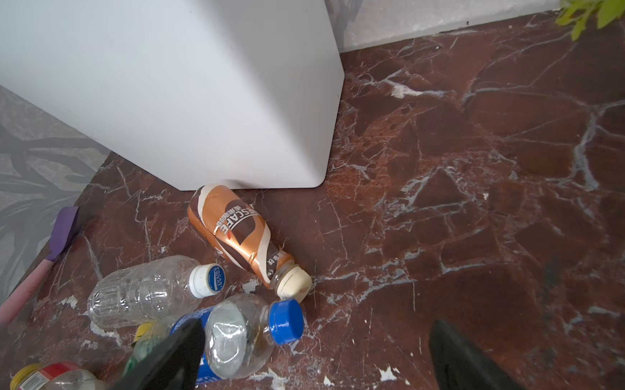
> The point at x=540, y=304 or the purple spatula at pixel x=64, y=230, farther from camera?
That would be the purple spatula at pixel x=64, y=230.
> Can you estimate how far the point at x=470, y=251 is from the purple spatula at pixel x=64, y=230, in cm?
Approximately 67.3 cm.
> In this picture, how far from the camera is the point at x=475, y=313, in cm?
Maybe 18.7 cm.
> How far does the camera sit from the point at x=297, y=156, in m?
The point at x=297, y=156 sits about 0.246 m away.
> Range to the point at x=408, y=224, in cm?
Somewhere near 23.7 cm.
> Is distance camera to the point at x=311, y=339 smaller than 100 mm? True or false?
False.
